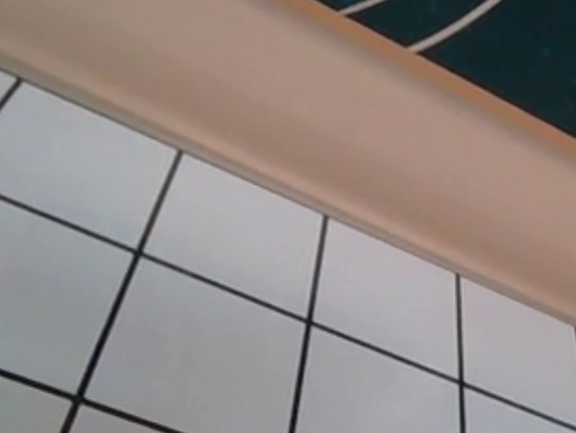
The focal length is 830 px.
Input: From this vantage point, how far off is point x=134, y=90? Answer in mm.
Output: Roughly 548 millimeters.
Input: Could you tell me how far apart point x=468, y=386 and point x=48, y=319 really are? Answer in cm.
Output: Roughly 24.0 centimeters.
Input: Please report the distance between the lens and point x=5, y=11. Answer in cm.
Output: Roughly 53.1 centimeters.
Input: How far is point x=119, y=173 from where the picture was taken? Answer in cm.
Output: Roughly 48.8 centimeters.
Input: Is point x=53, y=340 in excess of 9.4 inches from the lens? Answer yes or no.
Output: Yes.
